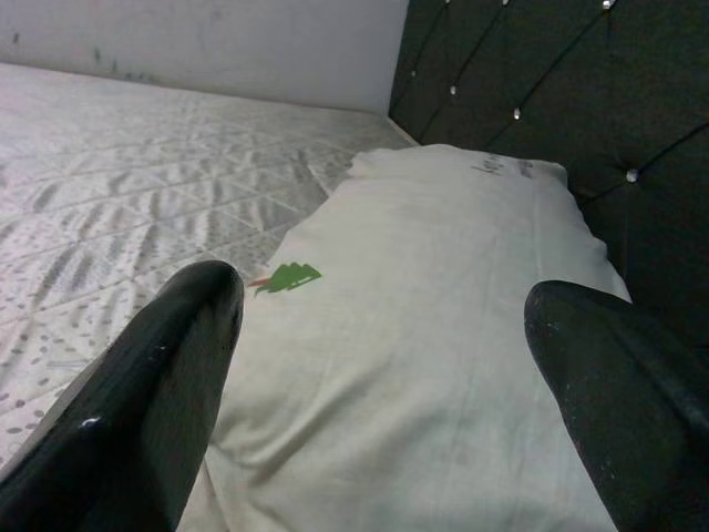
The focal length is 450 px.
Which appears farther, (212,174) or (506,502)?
(212,174)

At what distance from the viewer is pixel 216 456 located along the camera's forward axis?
264 mm

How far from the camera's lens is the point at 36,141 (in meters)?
0.747

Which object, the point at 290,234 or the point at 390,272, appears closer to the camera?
the point at 390,272

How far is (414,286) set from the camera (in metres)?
0.285

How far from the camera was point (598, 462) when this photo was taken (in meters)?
0.079

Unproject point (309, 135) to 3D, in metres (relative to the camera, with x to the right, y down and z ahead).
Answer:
(-0.123, -0.316, 1.095)

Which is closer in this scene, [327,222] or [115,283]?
[327,222]

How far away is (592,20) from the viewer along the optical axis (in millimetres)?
629

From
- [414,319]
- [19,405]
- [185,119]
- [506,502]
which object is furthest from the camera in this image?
[185,119]

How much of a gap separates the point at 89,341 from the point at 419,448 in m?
0.308

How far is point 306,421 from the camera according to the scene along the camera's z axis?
9.42 inches

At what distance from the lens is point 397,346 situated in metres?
0.252

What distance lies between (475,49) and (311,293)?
0.820m

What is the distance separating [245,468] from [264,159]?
72.2 centimetres

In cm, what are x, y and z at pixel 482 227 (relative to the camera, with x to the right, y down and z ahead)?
(9.3, -3.0, 34.8)

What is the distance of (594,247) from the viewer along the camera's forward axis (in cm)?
40.8

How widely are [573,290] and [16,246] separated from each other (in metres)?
0.571

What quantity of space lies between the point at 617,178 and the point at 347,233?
1.377ft

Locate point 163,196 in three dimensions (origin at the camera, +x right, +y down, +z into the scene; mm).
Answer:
(-287, -102, 658)

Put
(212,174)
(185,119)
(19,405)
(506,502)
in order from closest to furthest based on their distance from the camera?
(506,502)
(19,405)
(212,174)
(185,119)

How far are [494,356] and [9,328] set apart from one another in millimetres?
394

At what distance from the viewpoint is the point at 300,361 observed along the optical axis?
254 mm
